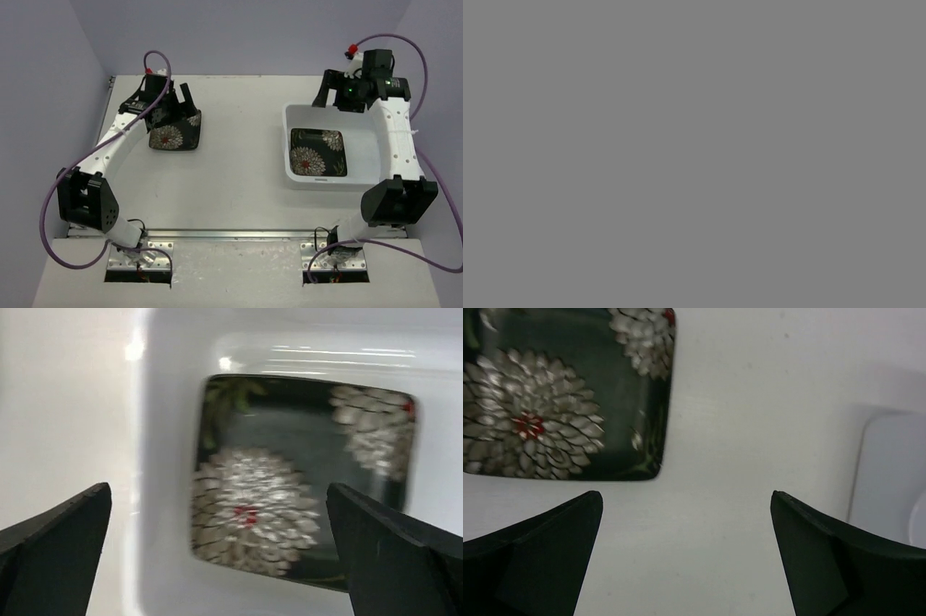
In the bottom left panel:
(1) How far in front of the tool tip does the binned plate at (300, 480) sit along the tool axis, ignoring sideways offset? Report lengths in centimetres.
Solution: 11.1cm.
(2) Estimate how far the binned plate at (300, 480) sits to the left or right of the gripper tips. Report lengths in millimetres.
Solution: 76mm to the right.
